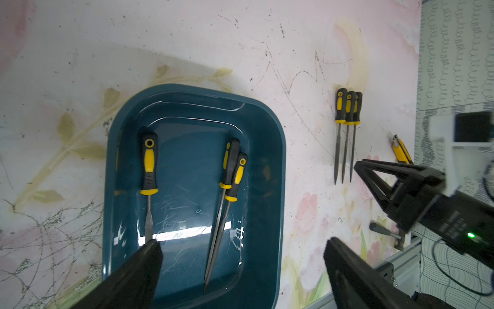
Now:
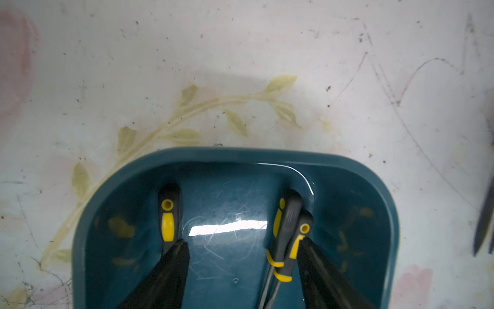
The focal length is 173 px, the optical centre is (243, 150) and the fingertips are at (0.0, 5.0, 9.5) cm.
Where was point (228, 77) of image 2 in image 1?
[190, 64]
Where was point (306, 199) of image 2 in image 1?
[243, 146]
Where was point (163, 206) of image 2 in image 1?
[146, 144]
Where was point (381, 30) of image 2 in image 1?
[276, 51]
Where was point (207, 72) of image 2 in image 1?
[175, 58]
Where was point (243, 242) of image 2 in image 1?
[202, 178]
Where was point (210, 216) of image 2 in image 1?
[178, 159]
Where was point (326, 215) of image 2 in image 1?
[255, 153]
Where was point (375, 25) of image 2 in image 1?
[272, 47]
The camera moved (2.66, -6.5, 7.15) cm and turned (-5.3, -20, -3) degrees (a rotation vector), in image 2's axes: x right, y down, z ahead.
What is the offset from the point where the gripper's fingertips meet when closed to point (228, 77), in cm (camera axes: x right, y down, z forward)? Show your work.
Same point in image 1: (190, 64)
Lens distortion: small, but non-square pixels can throw off triangulation
Depth by eye ~ 13.8 cm
Right of the camera ~ -1.2 cm
Down from the camera ~ -5.4 cm
From the fingertips = (right, down, depth) - fingertips = (-1.2, -5.4, 13.8) - (0.0, 5.0, 9.5) = (-1.2, -10.4, 4.3) cm
Between the fingers? no
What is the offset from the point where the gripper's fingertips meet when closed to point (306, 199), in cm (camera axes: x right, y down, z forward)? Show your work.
Same point in image 1: (243, 146)
Lens distortion: small
Without the rotation = (243, 146) rotated by (5.3, 20, 3) degrees = (307, 131)
Disparity in y = 131 - 199 = -68 px
Pixels from centre = 131 - 150 = -19 px
Depth = (focal length * move down - pixels from centre * move ahead) / disparity = (173 * (-6.5) - (-19) * 7.15) / (-68) = (-1124.5 - (-135.85)) / (-68) = -988.65 / (-68) = 14.5 cm
Right of the camera ~ 5.2 cm
Down from the camera ~ 3.8 cm
From the fingertips = (right, down, depth) - fingertips = (5.2, 3.8, 14.5) - (0.0, 5.0, 9.5) = (5.2, -1.2, 5.0) cm
Between the fingers? no
